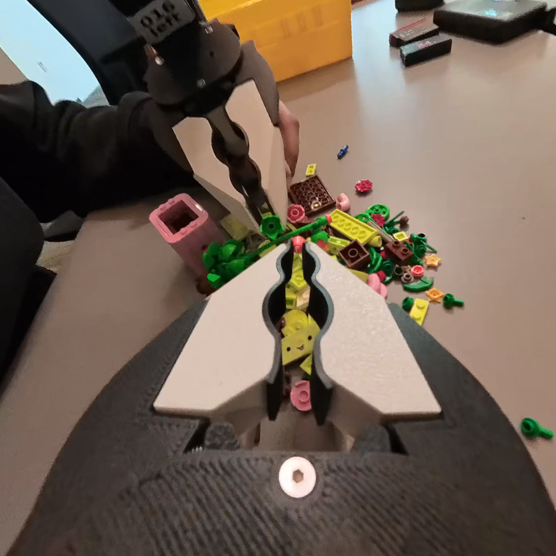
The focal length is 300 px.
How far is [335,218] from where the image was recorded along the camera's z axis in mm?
231

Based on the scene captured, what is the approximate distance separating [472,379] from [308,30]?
499 mm

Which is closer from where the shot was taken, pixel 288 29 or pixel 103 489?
pixel 103 489

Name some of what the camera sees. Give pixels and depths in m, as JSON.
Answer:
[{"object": "yellow bin", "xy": [290, 11], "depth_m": 0.386}]

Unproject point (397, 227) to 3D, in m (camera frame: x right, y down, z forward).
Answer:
(0.092, -0.039, 0.220)

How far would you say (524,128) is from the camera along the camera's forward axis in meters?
0.237

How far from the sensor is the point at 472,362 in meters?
0.151

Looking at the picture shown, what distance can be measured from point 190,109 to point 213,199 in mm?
120

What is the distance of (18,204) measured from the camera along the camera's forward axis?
1.016ft

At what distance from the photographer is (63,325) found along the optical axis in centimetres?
27.6

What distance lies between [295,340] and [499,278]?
13.0 centimetres

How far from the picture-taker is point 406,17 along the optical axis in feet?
1.536

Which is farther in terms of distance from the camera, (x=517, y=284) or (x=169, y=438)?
(x=517, y=284)

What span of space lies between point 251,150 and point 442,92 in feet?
0.846

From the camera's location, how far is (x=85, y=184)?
35.5 cm

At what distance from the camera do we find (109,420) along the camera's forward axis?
0.066 meters

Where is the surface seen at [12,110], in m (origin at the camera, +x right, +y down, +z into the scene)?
(-0.267, -0.171, 0.320)
